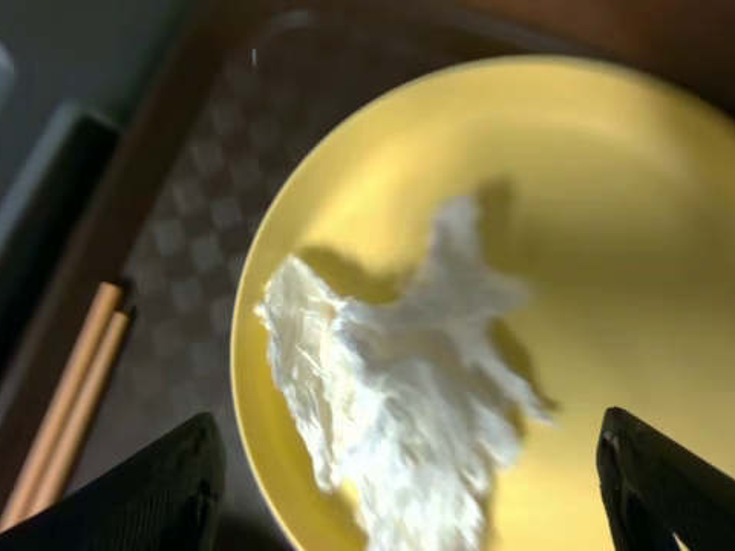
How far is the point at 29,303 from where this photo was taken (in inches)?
7.86

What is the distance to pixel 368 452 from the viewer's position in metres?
0.159

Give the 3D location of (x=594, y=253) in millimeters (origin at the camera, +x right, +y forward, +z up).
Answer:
(77, 164, 8)

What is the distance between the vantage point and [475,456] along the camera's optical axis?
0.159 meters

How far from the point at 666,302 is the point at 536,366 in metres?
0.047

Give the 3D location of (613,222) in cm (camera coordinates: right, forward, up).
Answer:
(8.3, 16.1, 1.8)

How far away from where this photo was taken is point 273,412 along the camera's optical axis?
17.1 centimetres

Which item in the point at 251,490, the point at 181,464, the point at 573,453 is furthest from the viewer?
the point at 251,490

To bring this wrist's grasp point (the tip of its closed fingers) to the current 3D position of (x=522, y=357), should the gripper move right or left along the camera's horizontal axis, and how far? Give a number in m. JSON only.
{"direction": "right", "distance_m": 0.046}

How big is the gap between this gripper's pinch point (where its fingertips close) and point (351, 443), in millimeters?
71

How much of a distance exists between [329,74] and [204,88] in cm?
5.2

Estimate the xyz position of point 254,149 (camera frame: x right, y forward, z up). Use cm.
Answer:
(-4.3, 19.6, 4.9)

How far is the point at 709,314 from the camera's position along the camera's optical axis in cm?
14.7

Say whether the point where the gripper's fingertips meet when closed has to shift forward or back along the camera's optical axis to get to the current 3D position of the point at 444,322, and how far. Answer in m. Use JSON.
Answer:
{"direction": "forward", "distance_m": 0.073}

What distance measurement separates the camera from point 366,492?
161 mm

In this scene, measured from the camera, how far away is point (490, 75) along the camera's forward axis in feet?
0.540

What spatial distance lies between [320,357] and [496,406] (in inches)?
2.39

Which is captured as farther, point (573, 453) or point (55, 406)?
point (55, 406)

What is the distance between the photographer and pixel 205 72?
0.668 feet

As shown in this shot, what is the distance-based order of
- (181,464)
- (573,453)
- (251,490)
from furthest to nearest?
1. (251,490)
2. (573,453)
3. (181,464)

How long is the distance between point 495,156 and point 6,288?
18.3 cm

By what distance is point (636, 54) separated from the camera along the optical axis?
17.2 cm

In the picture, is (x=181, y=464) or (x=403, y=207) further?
(x=403, y=207)

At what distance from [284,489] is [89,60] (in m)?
0.160

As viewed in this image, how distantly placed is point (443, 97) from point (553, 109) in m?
0.038

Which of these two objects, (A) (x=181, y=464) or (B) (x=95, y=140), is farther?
(B) (x=95, y=140)

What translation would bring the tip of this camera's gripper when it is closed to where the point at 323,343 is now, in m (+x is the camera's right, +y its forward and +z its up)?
(-0.021, 0.074, 0.012)
